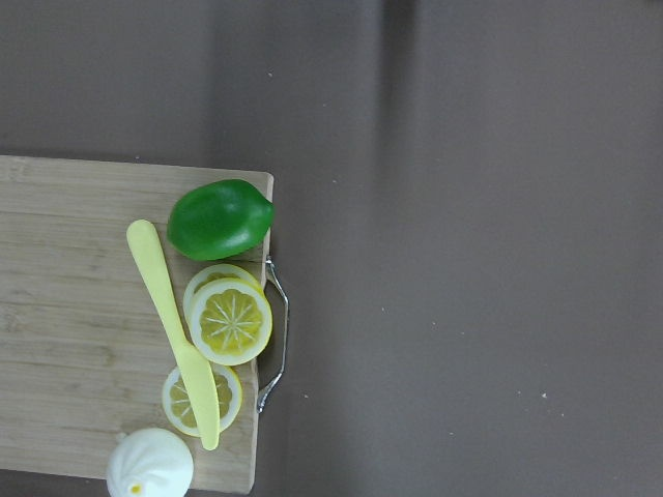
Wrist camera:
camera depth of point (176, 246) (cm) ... 31
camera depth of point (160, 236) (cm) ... 34
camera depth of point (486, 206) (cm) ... 35
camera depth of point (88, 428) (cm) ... 36
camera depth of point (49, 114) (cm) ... 36
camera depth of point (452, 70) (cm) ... 34
